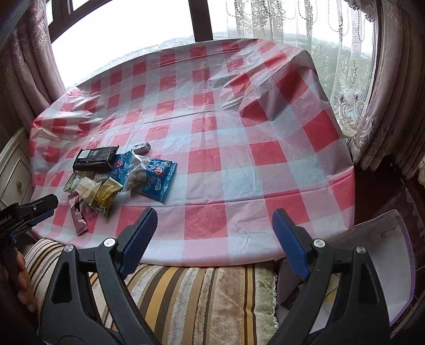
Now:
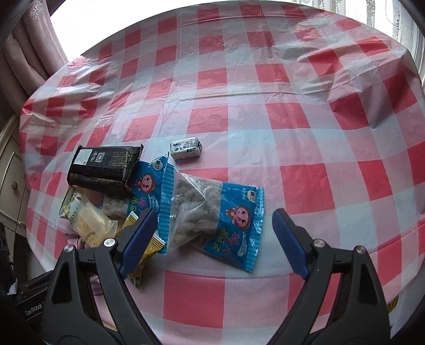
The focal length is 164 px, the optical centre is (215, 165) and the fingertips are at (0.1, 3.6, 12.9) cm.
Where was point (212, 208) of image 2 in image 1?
[143, 166]
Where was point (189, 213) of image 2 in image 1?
[134, 170]
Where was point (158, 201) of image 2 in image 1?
[123, 169]
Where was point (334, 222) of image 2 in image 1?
[219, 177]
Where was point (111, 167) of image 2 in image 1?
[101, 156]
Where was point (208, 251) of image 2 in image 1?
[143, 192]
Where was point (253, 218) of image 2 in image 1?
[167, 174]
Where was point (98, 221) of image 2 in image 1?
[90, 182]
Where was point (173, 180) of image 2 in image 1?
[131, 159]
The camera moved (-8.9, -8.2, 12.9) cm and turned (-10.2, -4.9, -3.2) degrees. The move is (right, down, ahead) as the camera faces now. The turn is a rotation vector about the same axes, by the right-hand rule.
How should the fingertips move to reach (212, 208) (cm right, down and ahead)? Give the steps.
In image 1: (143, 166)
Lens distortion: small
Corrected for the turn = (143, 166) rotated by (10.2, 4.9, 3.2) degrees = (159, 133)
Parallax in y = 133 - 208 = -75 px
Pixels from centre = 133 - 165 = -32 px
Depth = (focal length * move down - pixels from centre * move ahead) / parallax = (164 * (-8.2) - (-32) * 12.9) / (-75) = (-1344.8 - (-412.8)) / (-75) = -932 / (-75) = 12.4 cm
Right of the camera = (x - centre x) * depth / focal length = (212 - 215) * 12.4 / 164 = -0.2 cm
Down from the camera = (y - centre y) * depth / focal length = (208 - 165) * 12.4 / 164 = 3.3 cm
Offset = (right, down, depth) - fingertips = (-0.2, 3.3, 12.4) - (0.1, 3.6, 12.9) = (-0.3, -0.3, -0.5) cm
Is that point where the fingertips would close? yes
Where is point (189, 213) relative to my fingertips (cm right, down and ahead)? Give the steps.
In image 1: (134, 170)
Lens distortion: small
Corrected for the turn = (134, 170) rotated by (10.2, 4.9, 3.2) degrees = (151, 137)
Parallax in y = 137 - 213 = -76 px
Pixels from centre = 137 - 165 = -28 px
Depth = (focal length * move down - pixels from centre * move ahead) / parallax = (164 * (-8.2) - (-28) * 12.9) / (-76) = (-1344.8 - (-361.2)) / (-76) = -983.6 / (-76) = 12.9 cm
Right of the camera: about -2.1 cm
Down from the camera: about 4.0 cm
Offset = (right, down, depth) - fingertips = (-2.1, 4.0, 12.9) - (0.1, 3.6, 12.9) = (-2.2, 0.4, 0.0) cm
Is that point where the fingertips would close? maybe
